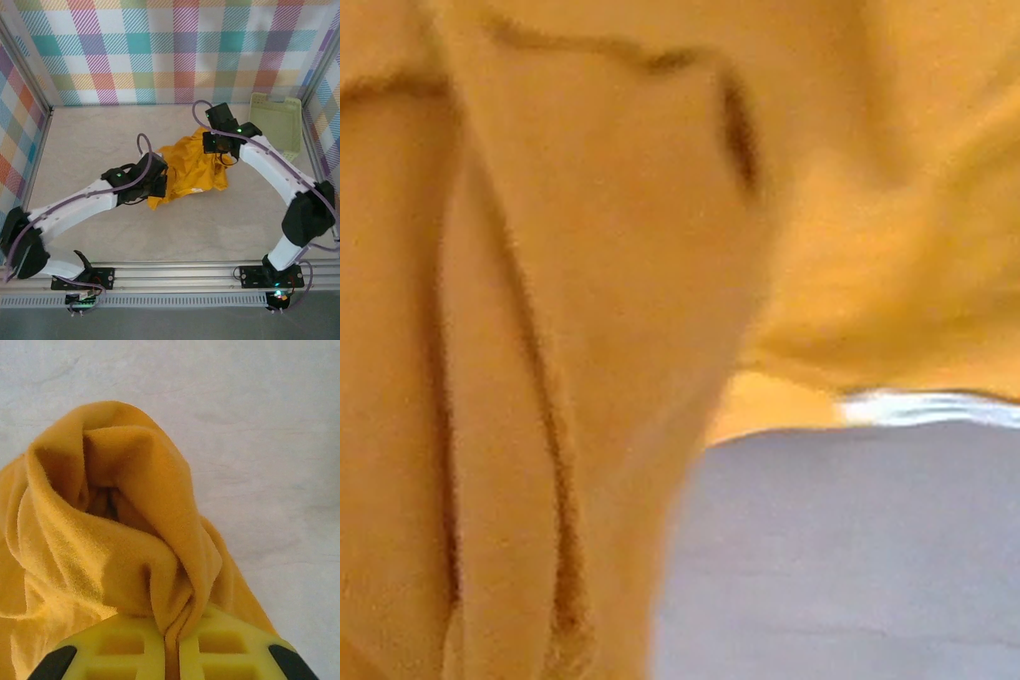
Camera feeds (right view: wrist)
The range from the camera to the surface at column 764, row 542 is 0.27 m.
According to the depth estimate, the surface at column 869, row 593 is 0.27 m from the camera.
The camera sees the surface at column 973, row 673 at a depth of 0.28 m.
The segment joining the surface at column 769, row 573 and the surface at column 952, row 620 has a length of 0.06 m.
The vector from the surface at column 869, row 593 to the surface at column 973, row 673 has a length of 0.04 m.
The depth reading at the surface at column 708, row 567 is 0.26 m.
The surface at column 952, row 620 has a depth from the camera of 0.28 m.
